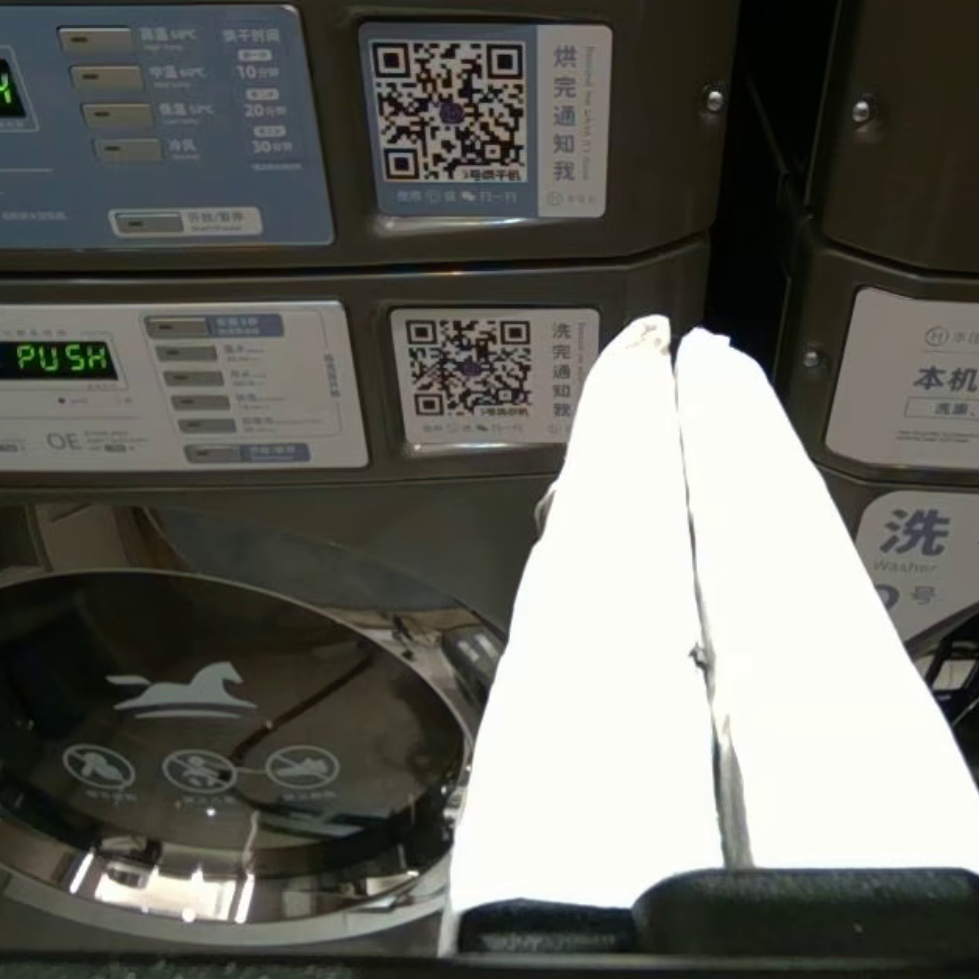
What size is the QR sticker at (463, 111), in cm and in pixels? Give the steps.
True span: about 6.2 cm
Endpoints: (374, 111), (527, 111)
Span in the image = 527 - 374 = 153 px
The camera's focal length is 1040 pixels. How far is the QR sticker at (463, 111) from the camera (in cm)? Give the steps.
Distance = focal length * true span / span in the image = 1040 * 6.2 / 153 = 42.1 cm
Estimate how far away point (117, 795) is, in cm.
77.5
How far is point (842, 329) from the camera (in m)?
0.51
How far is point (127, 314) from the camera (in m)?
0.47
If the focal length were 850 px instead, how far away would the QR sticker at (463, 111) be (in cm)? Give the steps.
Distance = focal length * true span / span in the image = 850 * 6.2 / 153 = 34.4 cm
